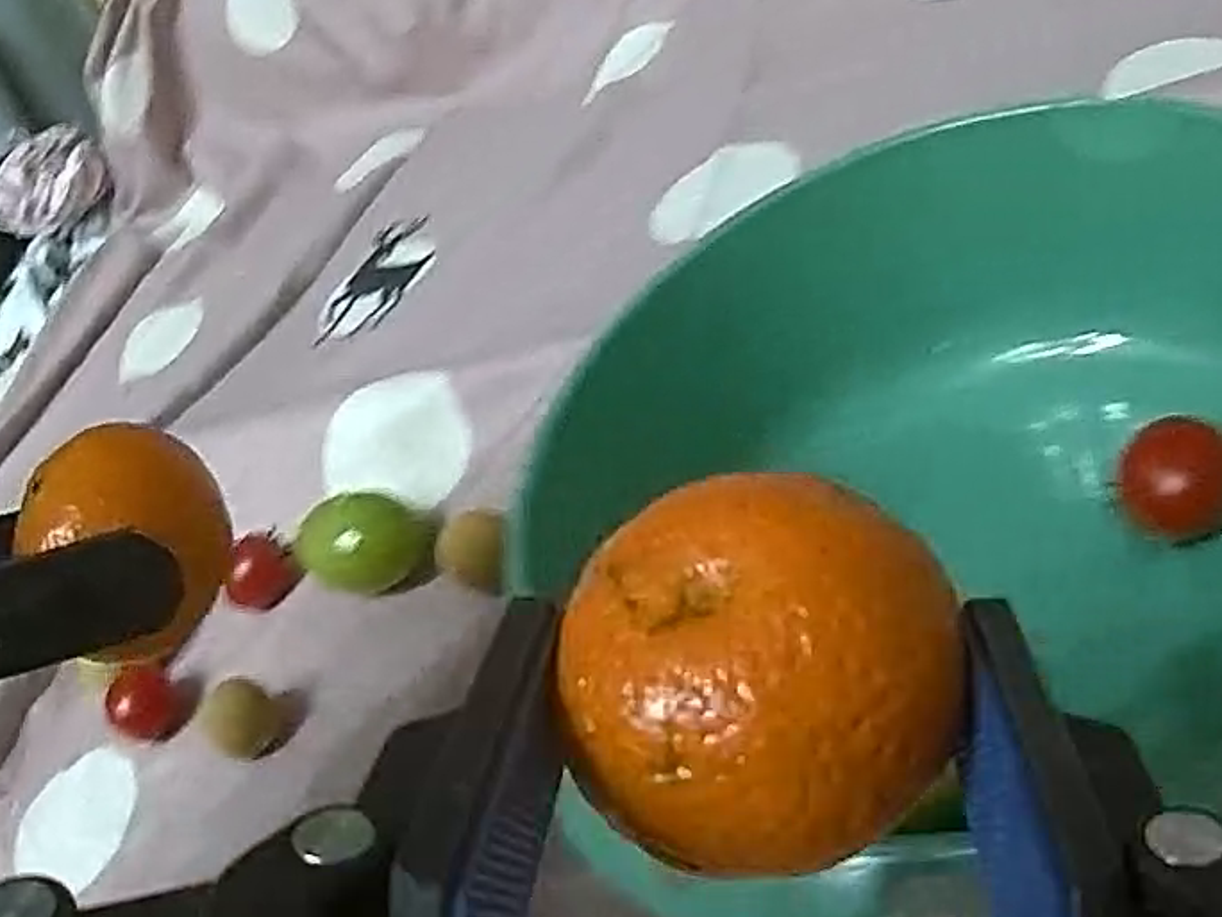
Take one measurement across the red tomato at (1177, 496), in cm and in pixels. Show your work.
True span ≈ 3.1 cm
Opposite edges: (1177, 415), (1177, 544)
Apparent span = 544 - 415 = 129 px
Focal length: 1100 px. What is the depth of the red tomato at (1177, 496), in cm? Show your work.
Distance from the camera = focal length × true span / apparent span = 1100 × 3.1 / 129 = 26.4 cm
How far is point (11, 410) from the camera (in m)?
0.597
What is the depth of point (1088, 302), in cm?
29.9
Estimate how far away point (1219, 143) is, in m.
0.252
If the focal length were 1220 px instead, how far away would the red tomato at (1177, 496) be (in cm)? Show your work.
Distance from the camera = focal length × true span / apparent span = 1220 × 3.1 / 129 = 29.3 cm
